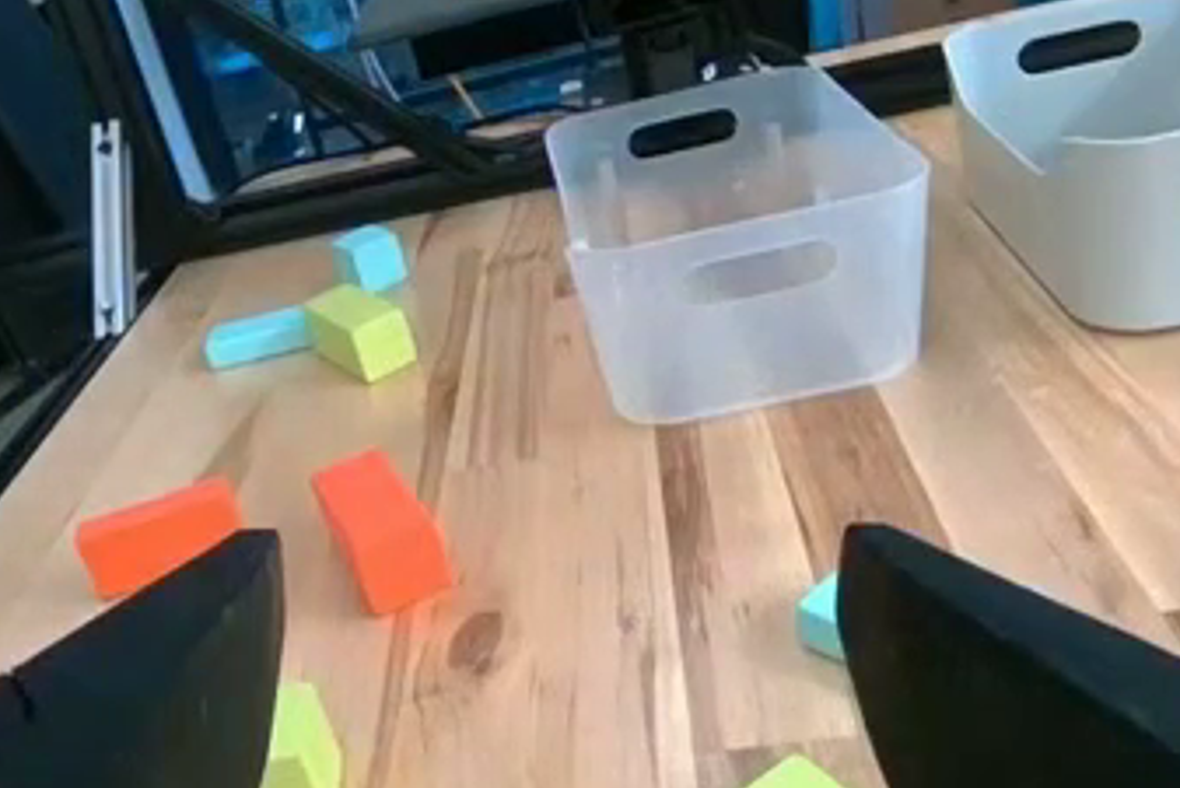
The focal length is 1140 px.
The red-orange block at pixel (386, 530) has a depth from the camera of 395 mm.
The width across the red-orange block at pixel (386, 530) works out to 32 mm.
